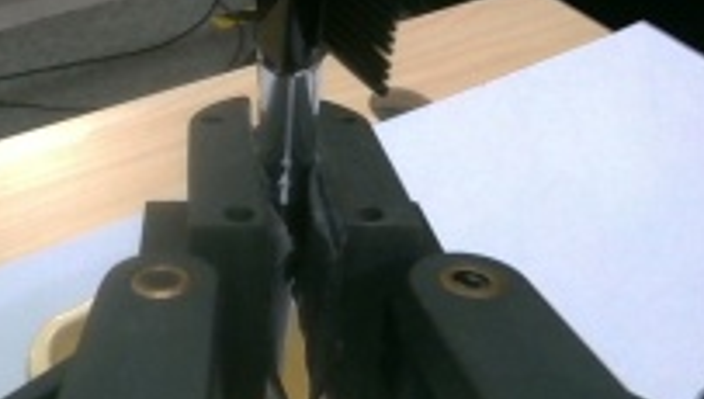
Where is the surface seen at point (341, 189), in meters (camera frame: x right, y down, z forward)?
(-0.002, -0.001, 0.086)

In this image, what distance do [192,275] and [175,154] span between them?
37.3 cm

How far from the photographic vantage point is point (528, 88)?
1.767 feet

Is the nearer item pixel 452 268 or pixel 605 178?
pixel 452 268

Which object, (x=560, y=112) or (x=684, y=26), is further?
(x=684, y=26)

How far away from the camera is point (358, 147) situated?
96 millimetres

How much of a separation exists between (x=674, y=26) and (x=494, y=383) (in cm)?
122.6

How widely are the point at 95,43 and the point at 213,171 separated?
160.4 centimetres

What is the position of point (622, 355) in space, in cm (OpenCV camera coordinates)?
(12.2, 7.1, 39.0)

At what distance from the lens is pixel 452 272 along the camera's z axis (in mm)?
77

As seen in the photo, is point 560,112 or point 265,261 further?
point 560,112

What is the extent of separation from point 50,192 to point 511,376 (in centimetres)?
36.6

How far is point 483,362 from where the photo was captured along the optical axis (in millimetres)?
66

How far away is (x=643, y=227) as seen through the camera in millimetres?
462

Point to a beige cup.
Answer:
(64, 345)

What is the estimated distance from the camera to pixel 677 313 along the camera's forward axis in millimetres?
420

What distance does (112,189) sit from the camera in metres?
0.401

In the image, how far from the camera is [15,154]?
1.307 feet
